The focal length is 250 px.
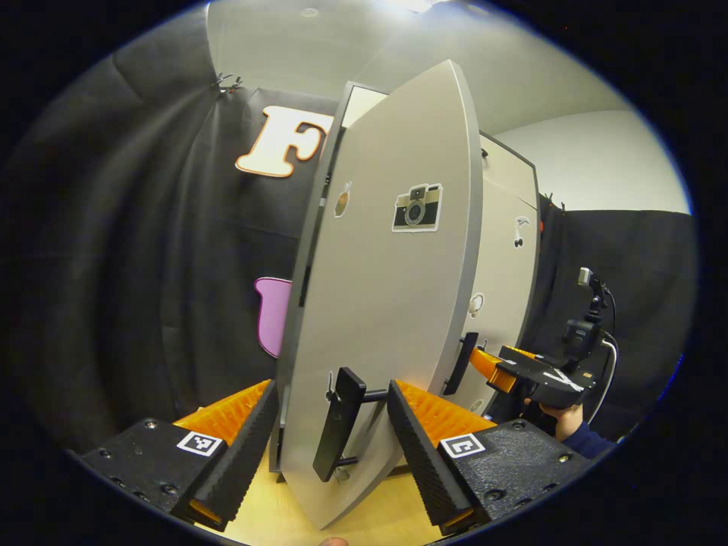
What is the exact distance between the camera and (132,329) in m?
0.393

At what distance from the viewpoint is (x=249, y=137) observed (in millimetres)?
598

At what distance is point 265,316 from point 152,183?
553mm

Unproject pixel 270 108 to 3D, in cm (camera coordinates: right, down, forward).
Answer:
(-29.6, -64.7, 60.0)

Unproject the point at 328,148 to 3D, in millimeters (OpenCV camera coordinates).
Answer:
(-52, -232, 346)

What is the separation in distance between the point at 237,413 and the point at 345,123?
17.83 inches

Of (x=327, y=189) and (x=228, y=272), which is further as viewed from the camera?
(x=228, y=272)

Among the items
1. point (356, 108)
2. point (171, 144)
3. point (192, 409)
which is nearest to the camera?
point (356, 108)

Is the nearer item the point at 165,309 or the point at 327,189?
the point at 327,189

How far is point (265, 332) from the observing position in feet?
2.188

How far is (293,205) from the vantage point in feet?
2.175

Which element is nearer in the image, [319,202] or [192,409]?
[319,202]

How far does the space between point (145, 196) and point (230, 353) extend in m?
0.572

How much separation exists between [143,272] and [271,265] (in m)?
0.376

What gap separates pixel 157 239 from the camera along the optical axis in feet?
1.546

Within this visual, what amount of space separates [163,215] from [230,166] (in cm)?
26.1

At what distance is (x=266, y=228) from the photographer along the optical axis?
644 mm

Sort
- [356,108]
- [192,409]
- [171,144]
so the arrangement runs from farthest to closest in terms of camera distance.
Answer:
[192,409] > [171,144] > [356,108]

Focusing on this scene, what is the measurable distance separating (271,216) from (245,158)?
0.235 metres

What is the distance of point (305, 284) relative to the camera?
348 millimetres

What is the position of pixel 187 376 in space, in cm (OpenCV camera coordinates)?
(-53.1, 36.4, 53.3)

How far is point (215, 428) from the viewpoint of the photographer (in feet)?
0.218

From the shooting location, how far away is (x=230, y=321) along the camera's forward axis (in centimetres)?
61.8
